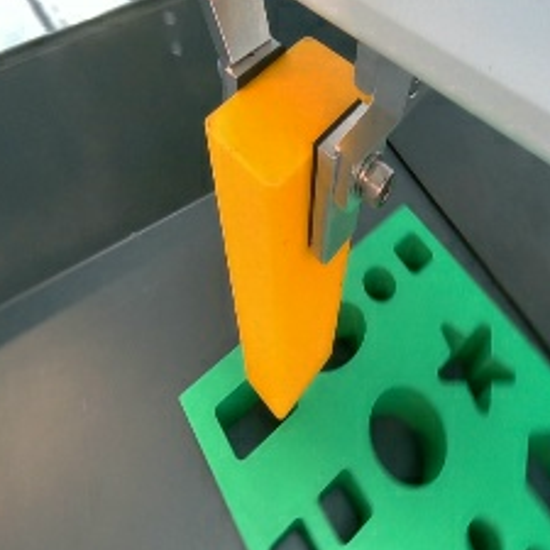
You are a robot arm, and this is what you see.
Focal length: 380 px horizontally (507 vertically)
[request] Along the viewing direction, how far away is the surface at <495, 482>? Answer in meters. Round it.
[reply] Roughly 0.25 m
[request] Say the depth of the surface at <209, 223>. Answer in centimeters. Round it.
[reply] Roughly 40 cm
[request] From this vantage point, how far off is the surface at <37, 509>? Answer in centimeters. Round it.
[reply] Roughly 29 cm
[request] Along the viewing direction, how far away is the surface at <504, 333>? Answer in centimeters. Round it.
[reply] Roughly 29 cm
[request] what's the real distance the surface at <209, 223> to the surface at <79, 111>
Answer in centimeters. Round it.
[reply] Roughly 14 cm
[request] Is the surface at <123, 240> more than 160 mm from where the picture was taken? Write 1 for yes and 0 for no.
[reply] 1
